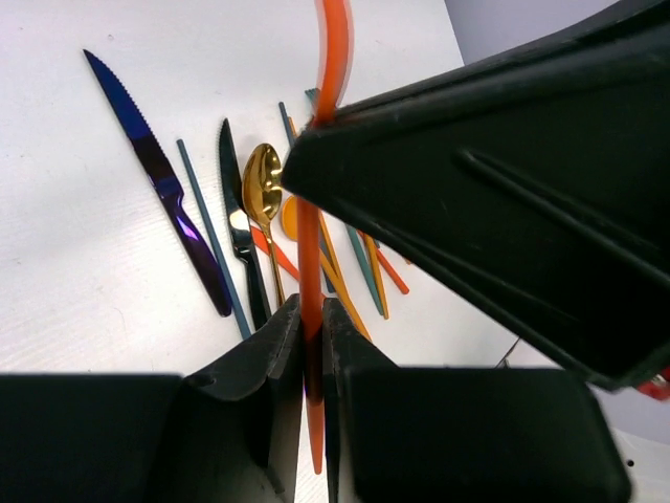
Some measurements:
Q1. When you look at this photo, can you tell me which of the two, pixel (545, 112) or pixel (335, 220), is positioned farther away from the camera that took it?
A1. pixel (335, 220)

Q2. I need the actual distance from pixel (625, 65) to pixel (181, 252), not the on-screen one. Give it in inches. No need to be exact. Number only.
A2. 12

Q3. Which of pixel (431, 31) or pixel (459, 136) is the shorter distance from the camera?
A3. pixel (459, 136)

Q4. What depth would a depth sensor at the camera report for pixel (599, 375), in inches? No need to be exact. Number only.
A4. 3

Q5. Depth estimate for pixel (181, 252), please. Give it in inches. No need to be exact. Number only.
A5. 12

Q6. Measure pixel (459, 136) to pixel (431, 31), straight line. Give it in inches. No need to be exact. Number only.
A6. 22

